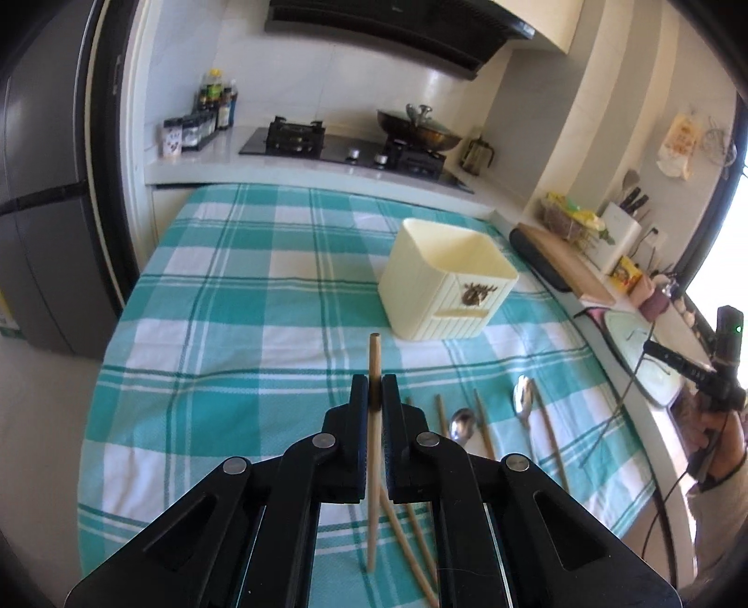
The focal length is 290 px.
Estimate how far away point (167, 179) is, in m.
0.54
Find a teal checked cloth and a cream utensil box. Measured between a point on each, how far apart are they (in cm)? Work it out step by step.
Teal checked cloth: pixel (253, 311), depth ≈ 36.0 cm
Cream utensil box: pixel (445, 279), depth ≈ 32.5 cm
Difference across the image ≈ 24.4 cm
Depth difference = 36.0 - 32.5 = 3.5 cm
Distance = sqrt(difference across the image^2 + depth difference^2) = sqrt(24.4^2 + 3.5^2) = 24.6 cm
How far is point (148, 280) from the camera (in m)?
0.34
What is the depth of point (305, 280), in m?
0.43
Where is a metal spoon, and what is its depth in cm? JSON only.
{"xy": [463, 421], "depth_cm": 30.4}
